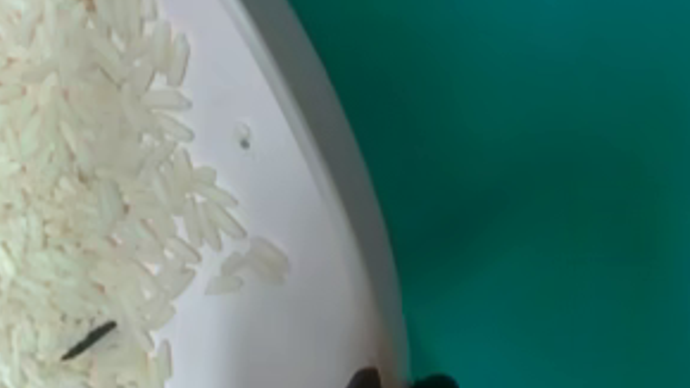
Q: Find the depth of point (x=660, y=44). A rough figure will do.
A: ~0.23 metres
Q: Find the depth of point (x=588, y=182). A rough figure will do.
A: ~0.25 metres
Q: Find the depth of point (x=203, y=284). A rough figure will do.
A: ~0.10 metres
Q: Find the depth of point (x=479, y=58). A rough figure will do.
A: ~0.26 metres
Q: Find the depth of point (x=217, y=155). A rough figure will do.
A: ~0.10 metres
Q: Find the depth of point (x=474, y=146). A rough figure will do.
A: ~0.27 metres
